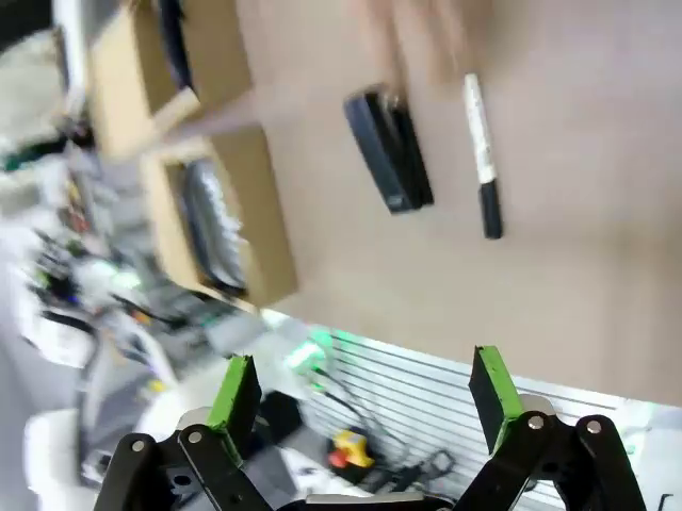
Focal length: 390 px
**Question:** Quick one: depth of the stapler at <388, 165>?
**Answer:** approximately 324 mm

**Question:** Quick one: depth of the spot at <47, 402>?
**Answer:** approximately 4059 mm

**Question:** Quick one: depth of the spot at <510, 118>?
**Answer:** approximately 273 mm

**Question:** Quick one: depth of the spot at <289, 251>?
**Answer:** approximately 551 mm

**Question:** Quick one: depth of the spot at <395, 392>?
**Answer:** approximately 737 mm

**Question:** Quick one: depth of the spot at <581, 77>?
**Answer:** approximately 220 mm

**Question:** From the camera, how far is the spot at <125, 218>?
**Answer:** approximately 2506 mm

